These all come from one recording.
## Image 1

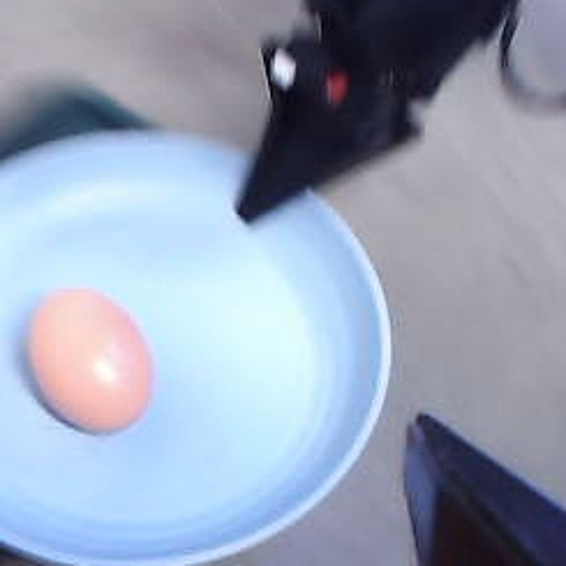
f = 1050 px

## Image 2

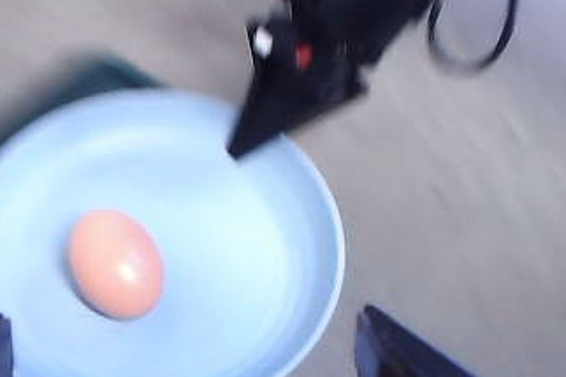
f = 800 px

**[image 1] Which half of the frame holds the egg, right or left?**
Left

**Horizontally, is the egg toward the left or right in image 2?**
Left

